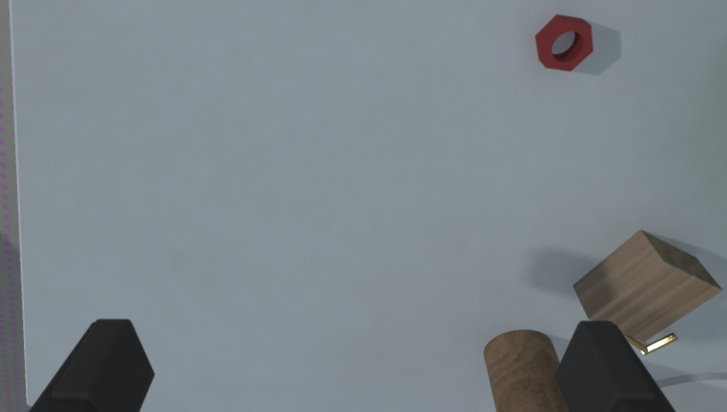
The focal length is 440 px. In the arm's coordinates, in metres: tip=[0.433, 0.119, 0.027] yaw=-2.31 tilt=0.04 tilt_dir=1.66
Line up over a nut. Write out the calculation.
Nut: pixel (575, 49)
Spot straight below the gripper: (362, 176)
Gap right in the image ≈ 0.060 m
Gap up in the image ≈ 0.048 m
Image right, in the arm's axes = (cos(yaw), sin(yaw)) = (cos(-2.31), sin(-2.31)) = (-0.674, -0.739)
Image up, in the arm's axes = (-sin(yaw), cos(yaw)) = (0.739, -0.674)
Move = gap right * image right + gap up * image up = 0.060 * (-0.674, -0.739) + 0.048 * (0.739, -0.674) = (-0.005, -0.077) m
Target = tip + move = (0.433, 0.119) + (-0.005, -0.077) = (0.428, 0.042) m
Length of the move = sqrt((-0.005)^2 + (-0.077)^2) = 0.077 m
Lined up before the move (within 0.02 m)? 0.077 >= 0.02, so no
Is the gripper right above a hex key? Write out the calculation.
Hex key: pixel (652, 345)
Spot straight below the gripper: (362, 176)
Gap right in the image ≈ 0.138 m
Gap up in the image ≈ -0.091 m
Image right, in the arm's axes = (cos(yaw), sin(yaw)) = (cos(-2.31), sin(-2.31)) = (-0.674, -0.739)
Image up, in the arm's axes = (-sin(yaw), cos(yaw)) = (0.739, -0.674)
Move = gap right * image right + gap up * image up = 0.138 * (-0.674, -0.739) + (-0.091) * (0.739, -0.674) = (-0.160, -0.041) m
Target = tip + move = (0.433, 0.119) + (-0.160, -0.041) = (0.273, 0.078) m
Length of the move = sqrt((-0.160)^2 + (-0.041)^2) = 0.165 m
Lined up (within 0.02 m)? 0.165 >= 0.02, so no
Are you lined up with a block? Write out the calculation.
Block: pixel (645, 287)
Spot straight below the gripper: (362, 176)
Gap right in the image ≈ 0.105 m
Gap up in the image ≈ -0.034 m
Image right, in the arm's axes = (cos(yaw), sin(yaw)) = (cos(-2.31), sin(-2.31)) = (-0.674, -0.739)
Image up, in the arm's axes = (-sin(yaw), cos(yaw)) = (0.739, -0.674)
Move = gap right * image right + gap up * image up = 0.105 * (-0.674, -0.739) + (-0.034) * (0.739, -0.674) = (-0.096, -0.055) m
Target = tip + move = (0.433, 0.119) + (-0.096, -0.055) = (0.337, 0.064) m
Length of the move = sqrt((-0.096)^2 + (-0.055)^2) = 0.111 m
Lined up (within 0.02 m)? 0.111 >= 0.02, so no
